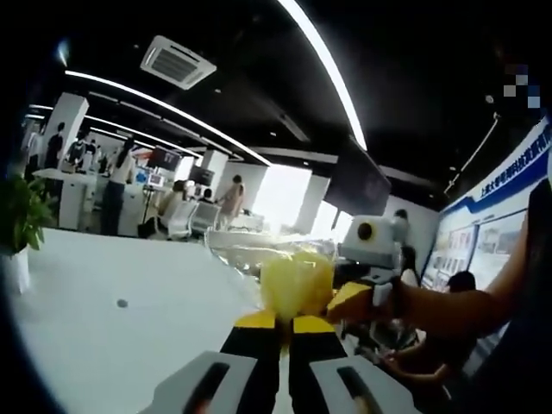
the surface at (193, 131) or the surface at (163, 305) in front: surface at (163, 305)
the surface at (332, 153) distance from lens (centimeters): 280
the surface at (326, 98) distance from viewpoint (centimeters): 185
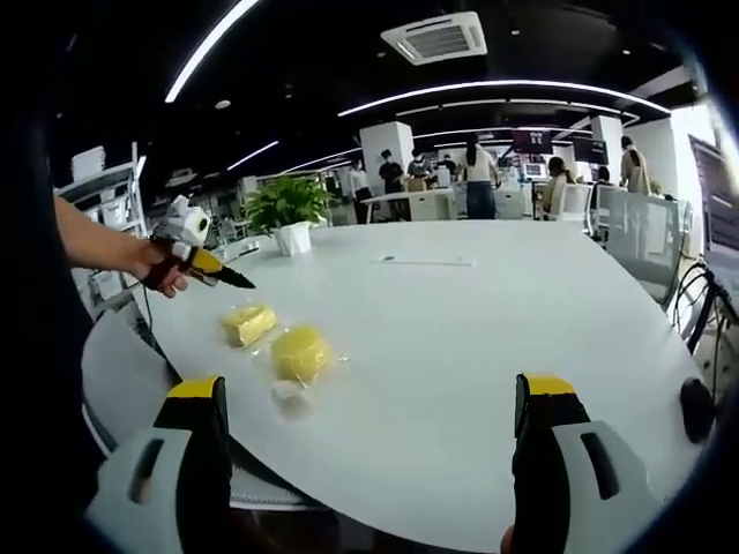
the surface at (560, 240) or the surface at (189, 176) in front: surface at (560, 240)
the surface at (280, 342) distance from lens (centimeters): 32
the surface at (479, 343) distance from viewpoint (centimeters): 30
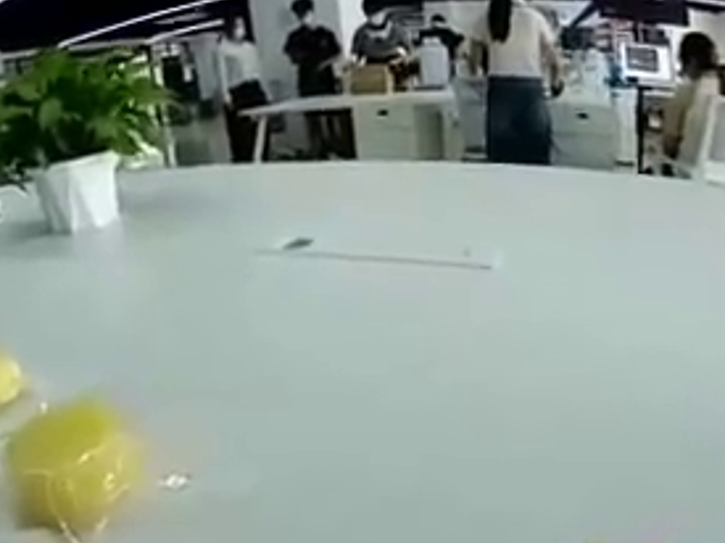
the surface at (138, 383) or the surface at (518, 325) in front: surface at (138, 383)
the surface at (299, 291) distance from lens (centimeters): 56
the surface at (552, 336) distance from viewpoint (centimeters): 44
